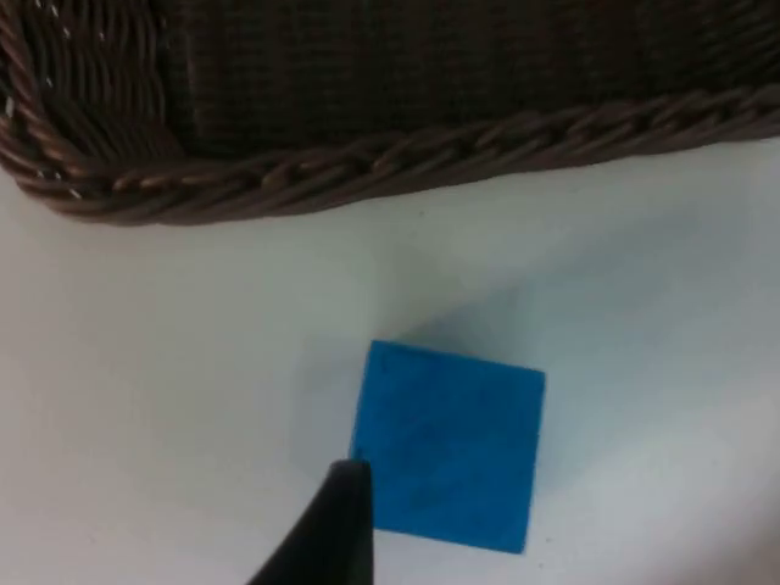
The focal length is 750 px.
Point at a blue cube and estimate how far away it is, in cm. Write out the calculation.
Position in the image: (447, 423)
Edge pixels: (430, 538), (463, 357)
Size in pixels = sqrt((463 - 430)^2 + (538 - 357)^2) = 184 px
Physical size: about 4.8 cm
Distance from the camera = focal length * physical size / size in pixels = 750 * 4.8 / 184 = 19.6 cm
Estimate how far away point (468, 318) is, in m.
0.26
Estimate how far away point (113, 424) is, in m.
0.24
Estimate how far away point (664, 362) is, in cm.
25.7
